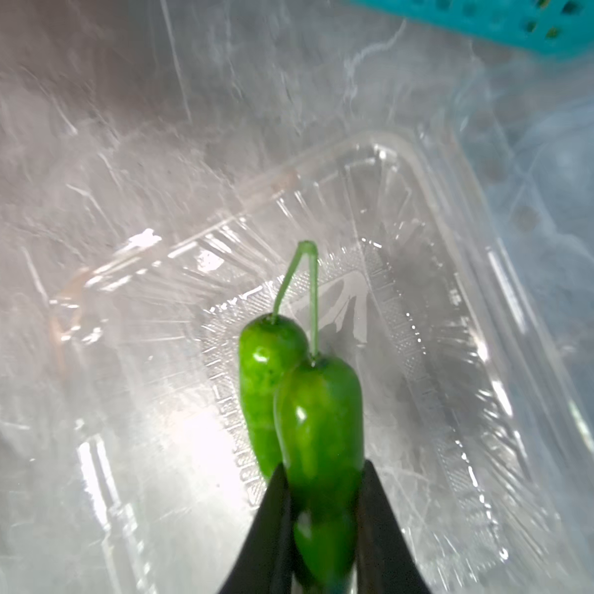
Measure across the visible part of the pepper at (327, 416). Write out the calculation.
Actual span: about 2.2 cm
Edge pixels: (275, 418), (362, 415)
Span in the image = sqrt((362 - 275)^2 + (418 - 415)^2) = 87 px
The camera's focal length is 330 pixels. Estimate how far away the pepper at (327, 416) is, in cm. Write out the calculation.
Distance from the camera = focal length * actual span / span in the image = 330 * 2.2 / 87 = 8.3 cm
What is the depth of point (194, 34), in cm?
17.5
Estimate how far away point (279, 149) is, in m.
0.162
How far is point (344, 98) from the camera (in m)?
0.158
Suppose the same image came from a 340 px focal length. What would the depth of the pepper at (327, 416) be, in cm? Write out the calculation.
Distance from the camera = focal length * actual span / span in the image = 340 * 2.2 / 87 = 8.6 cm
